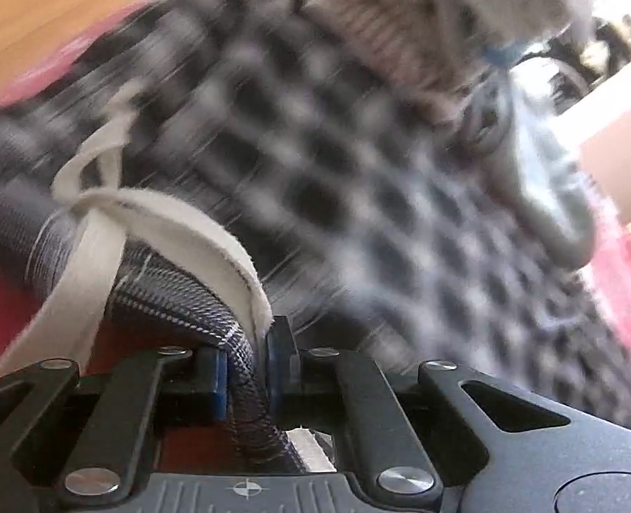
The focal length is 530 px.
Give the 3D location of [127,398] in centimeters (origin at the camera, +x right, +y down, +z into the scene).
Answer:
(-3.0, 2.4, 8.0)

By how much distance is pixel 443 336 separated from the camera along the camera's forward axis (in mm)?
333

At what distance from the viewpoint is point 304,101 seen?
1.094 feet

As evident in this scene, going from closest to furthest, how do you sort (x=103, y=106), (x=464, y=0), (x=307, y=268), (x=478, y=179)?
(x=103, y=106) → (x=307, y=268) → (x=464, y=0) → (x=478, y=179)

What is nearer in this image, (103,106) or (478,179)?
(103,106)

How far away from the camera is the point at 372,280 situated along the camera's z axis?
0.971ft

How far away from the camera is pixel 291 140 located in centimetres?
30.6

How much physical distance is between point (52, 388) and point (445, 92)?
18.59 inches

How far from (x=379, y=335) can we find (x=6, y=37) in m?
0.880

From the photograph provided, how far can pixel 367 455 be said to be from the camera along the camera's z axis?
2.73 inches

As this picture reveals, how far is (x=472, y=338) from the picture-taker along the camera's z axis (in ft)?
1.190

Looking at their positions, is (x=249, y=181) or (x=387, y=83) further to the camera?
(x=387, y=83)

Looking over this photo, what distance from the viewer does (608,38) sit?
1.900 meters

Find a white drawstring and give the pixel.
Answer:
[107,234]

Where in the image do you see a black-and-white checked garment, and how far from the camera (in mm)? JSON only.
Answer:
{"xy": [316, 106], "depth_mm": 341}

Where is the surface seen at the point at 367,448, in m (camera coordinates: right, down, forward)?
(0.008, 0.027, 0.071)

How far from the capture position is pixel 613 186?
73.97 inches

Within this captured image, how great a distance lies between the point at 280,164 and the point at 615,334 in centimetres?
62.1

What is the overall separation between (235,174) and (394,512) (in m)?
0.219
